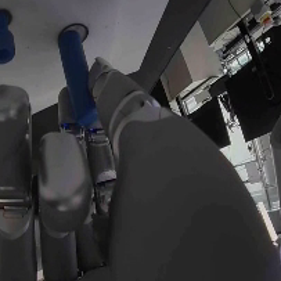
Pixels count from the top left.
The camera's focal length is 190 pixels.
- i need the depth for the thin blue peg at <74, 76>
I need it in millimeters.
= 106
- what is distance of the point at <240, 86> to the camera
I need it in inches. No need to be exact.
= 41
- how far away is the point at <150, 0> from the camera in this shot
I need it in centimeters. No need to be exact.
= 13
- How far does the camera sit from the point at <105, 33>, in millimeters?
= 137
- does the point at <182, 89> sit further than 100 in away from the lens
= No.
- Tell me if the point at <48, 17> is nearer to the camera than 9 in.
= Yes.
